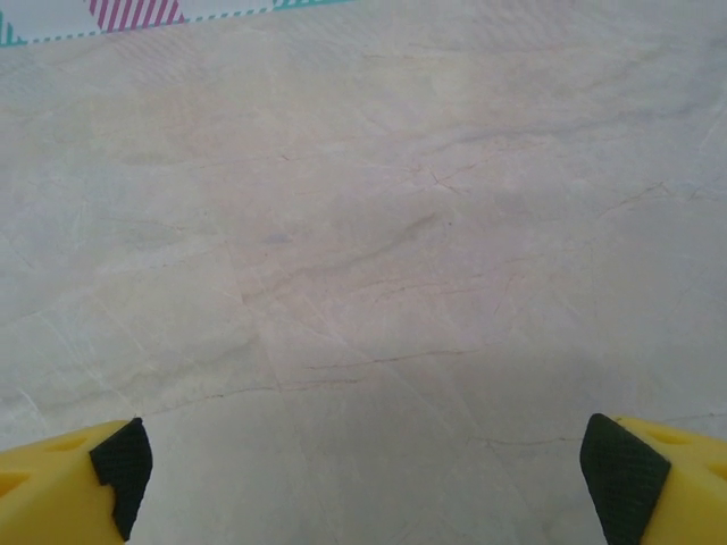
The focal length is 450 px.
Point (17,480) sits 3 inches from the camera.
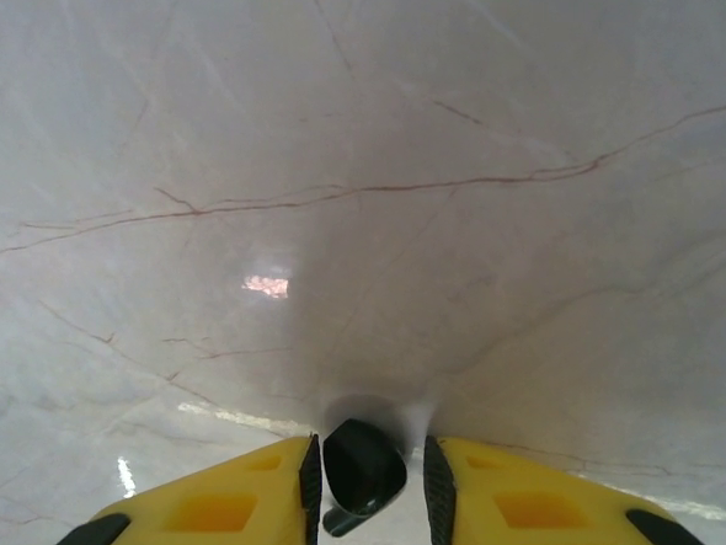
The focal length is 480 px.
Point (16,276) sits 4 inches from the camera.
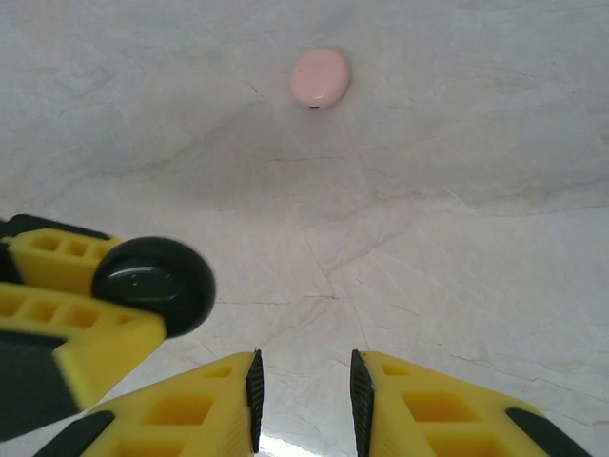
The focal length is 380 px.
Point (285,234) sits 12 inches from the camera.
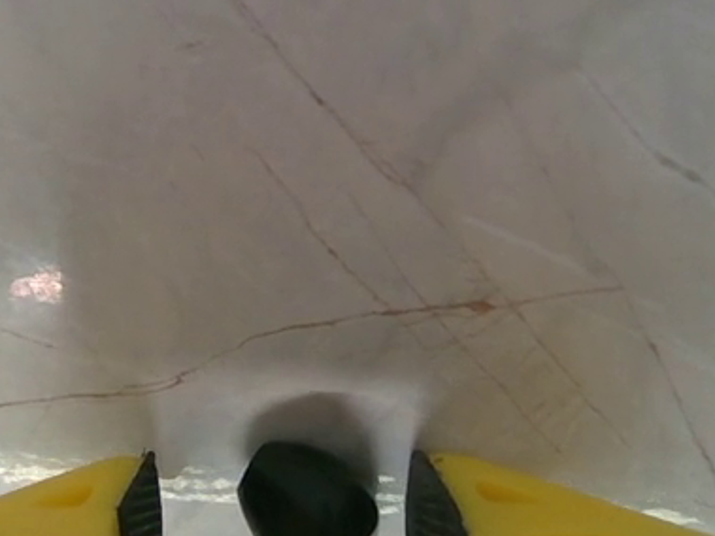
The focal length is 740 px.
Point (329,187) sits 3 inches from the camera.
